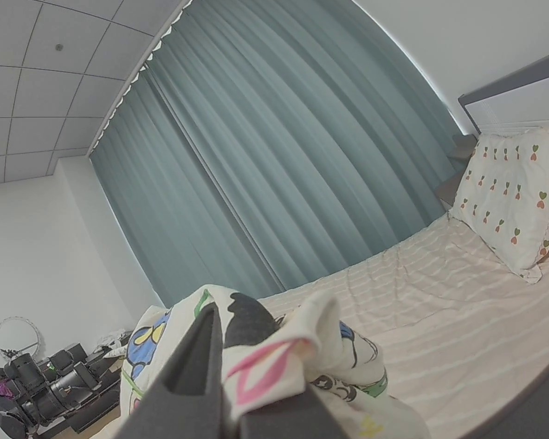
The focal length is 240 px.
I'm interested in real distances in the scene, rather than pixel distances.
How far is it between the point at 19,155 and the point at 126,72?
5.342 feet

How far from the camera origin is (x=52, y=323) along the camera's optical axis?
1.825 metres

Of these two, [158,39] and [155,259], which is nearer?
[158,39]

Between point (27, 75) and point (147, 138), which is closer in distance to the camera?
point (27, 75)

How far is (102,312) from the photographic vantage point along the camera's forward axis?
2334 mm

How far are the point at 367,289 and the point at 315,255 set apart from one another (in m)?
0.748

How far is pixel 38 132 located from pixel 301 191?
2.736 m

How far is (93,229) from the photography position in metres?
2.352

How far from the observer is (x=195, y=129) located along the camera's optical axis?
1890 millimetres

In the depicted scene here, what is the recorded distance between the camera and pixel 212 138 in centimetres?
185.1

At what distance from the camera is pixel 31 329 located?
5.279ft

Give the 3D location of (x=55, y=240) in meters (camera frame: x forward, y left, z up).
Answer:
(2.165, 2.596, -0.372)

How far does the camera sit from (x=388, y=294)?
0.964 m

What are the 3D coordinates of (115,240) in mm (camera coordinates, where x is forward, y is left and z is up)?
(2540, 1915, -316)

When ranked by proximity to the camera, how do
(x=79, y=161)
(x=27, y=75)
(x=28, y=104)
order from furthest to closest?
(x=79, y=161) → (x=28, y=104) → (x=27, y=75)

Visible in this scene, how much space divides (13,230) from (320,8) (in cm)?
375.2

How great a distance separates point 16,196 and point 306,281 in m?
3.446

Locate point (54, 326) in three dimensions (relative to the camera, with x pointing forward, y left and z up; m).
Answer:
(1.828, 2.245, -1.284)

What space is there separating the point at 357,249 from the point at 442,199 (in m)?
0.650

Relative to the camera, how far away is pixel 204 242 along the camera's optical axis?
2195 mm

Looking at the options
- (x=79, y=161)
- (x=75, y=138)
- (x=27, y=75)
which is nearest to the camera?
(x=27, y=75)

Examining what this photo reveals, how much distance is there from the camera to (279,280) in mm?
2005

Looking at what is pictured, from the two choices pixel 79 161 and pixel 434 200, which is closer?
pixel 434 200
